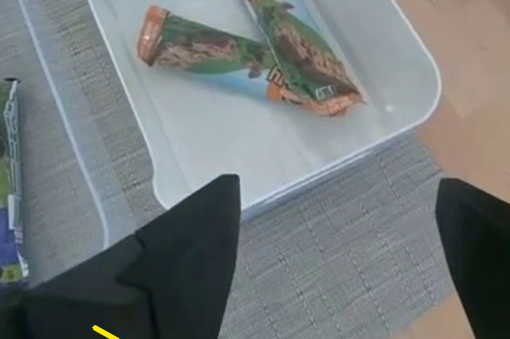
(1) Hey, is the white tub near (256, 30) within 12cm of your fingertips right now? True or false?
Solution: false
